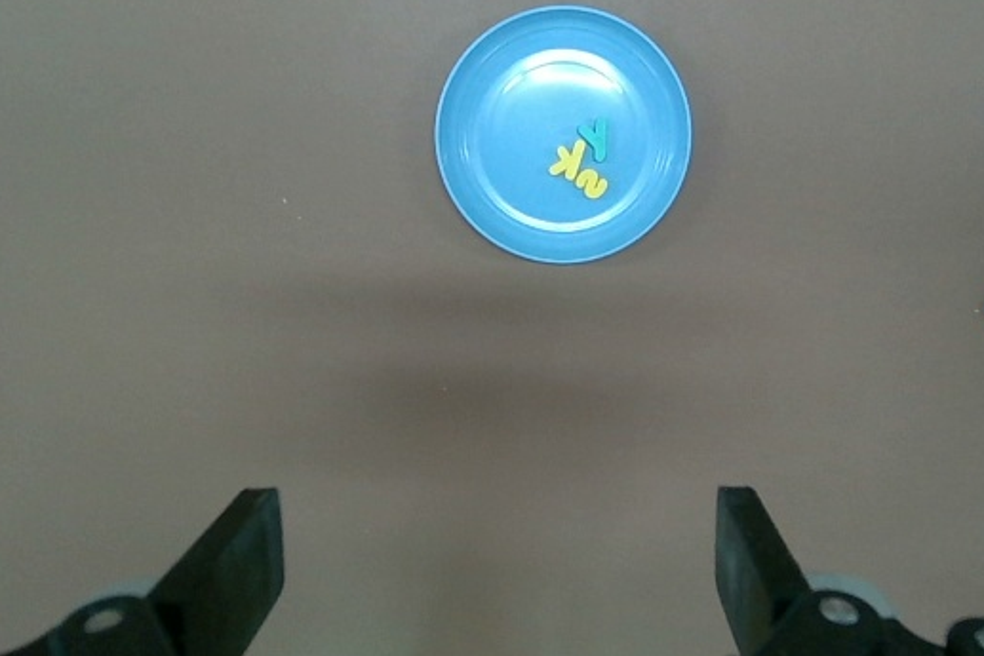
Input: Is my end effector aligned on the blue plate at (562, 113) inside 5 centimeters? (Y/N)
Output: N
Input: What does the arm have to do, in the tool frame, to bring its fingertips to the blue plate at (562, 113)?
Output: 2.1 centimeters right; 11.4 centimeters up; 43.1 centimeters forward
